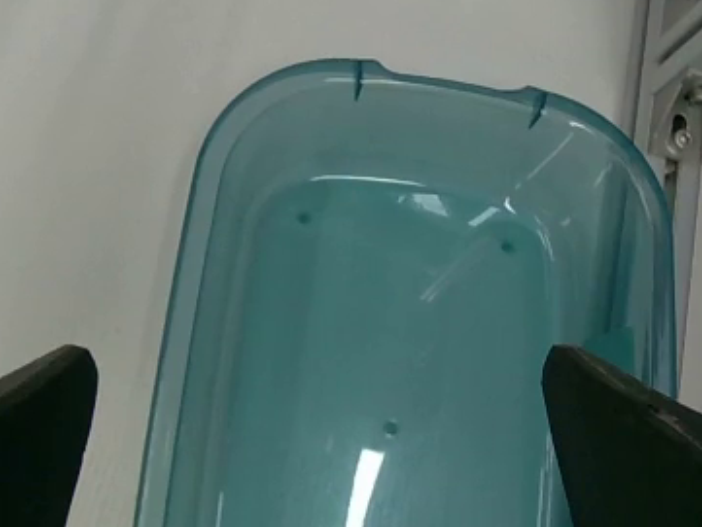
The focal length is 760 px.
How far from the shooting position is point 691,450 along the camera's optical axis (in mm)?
93

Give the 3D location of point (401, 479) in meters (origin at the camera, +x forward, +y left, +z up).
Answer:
(0.433, -0.029, -0.122)

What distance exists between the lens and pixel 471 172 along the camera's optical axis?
45.7 centimetres

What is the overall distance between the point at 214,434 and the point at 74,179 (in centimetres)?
17.0

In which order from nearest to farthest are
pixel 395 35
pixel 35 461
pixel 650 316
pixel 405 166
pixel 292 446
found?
pixel 35 461 < pixel 650 316 < pixel 292 446 < pixel 405 166 < pixel 395 35

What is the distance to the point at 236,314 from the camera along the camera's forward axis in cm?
43.2

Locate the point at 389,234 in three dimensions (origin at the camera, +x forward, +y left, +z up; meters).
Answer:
(0.464, -0.023, 0.018)

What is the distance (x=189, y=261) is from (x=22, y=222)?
13.4 cm

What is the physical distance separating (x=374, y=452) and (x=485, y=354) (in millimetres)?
88

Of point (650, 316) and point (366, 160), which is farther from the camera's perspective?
point (366, 160)

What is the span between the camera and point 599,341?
16.88 inches

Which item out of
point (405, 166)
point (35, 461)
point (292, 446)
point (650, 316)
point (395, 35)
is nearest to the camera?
point (35, 461)

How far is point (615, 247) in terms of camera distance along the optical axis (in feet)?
1.405

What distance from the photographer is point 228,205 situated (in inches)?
15.51

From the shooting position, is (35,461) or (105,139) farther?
(105,139)

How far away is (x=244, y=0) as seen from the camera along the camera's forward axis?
48.6 cm

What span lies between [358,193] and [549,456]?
0.192 m

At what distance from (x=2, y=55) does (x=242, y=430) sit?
0.875ft

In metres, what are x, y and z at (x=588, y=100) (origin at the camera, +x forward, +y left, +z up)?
(0.511, -0.159, 0.109)

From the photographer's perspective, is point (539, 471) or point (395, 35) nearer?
point (539, 471)

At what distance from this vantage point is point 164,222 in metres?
0.447

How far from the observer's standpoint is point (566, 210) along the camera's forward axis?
17.90 inches

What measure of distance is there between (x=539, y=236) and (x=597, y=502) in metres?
0.367
